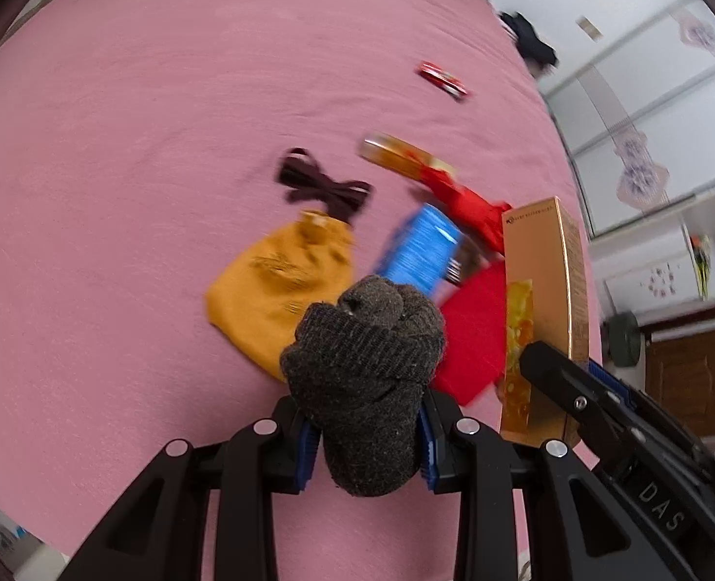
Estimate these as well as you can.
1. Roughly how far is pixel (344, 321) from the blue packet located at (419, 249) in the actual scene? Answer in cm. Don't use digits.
Eighteen centimetres
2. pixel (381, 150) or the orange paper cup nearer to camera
Not in this picture
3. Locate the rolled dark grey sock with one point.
(365, 361)
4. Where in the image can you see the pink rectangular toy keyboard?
Pink rectangular toy keyboard not found
